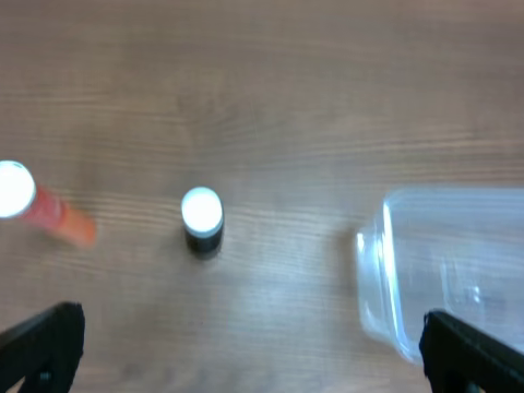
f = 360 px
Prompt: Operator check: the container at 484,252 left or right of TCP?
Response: Right

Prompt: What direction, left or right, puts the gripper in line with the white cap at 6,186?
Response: Left

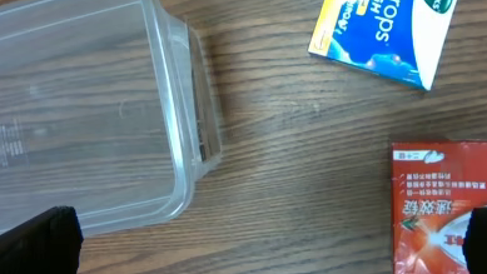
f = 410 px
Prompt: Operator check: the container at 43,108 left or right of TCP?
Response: Left

